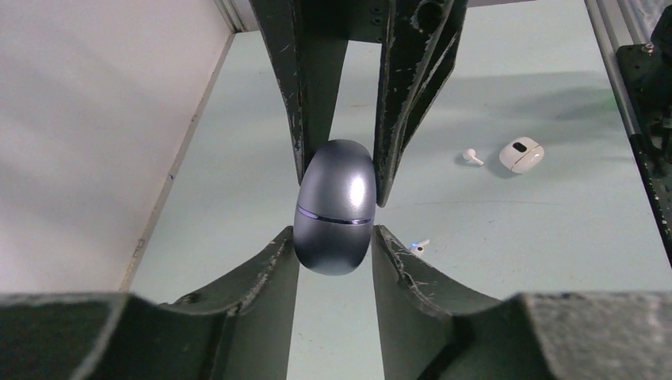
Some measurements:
> Report fingertip-to-glossy grey egg-shaped charging case near (335,202) range. Tell me briefly.
3.5 cm, roughly.
